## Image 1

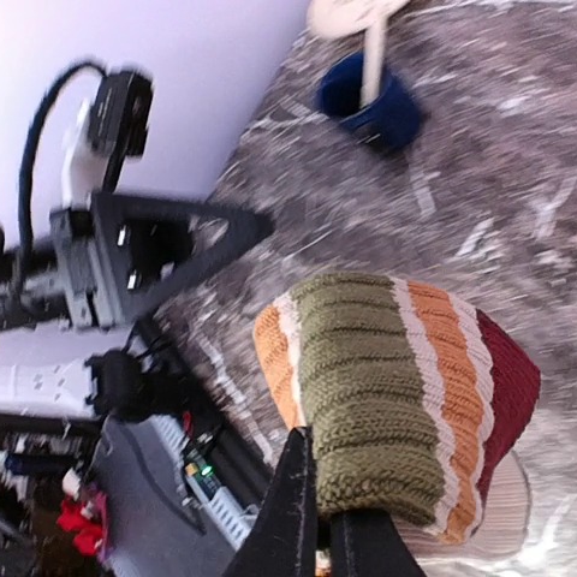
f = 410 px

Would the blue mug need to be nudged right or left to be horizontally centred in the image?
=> Left
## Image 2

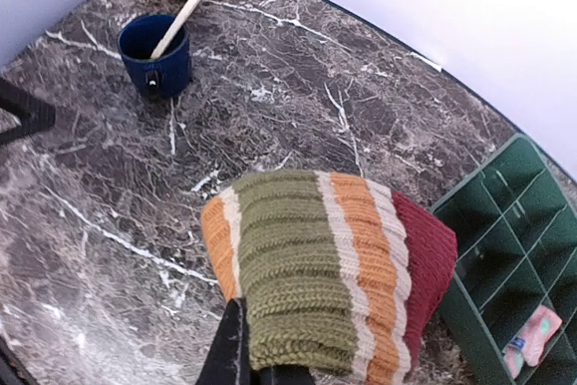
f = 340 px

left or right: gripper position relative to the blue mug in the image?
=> Right
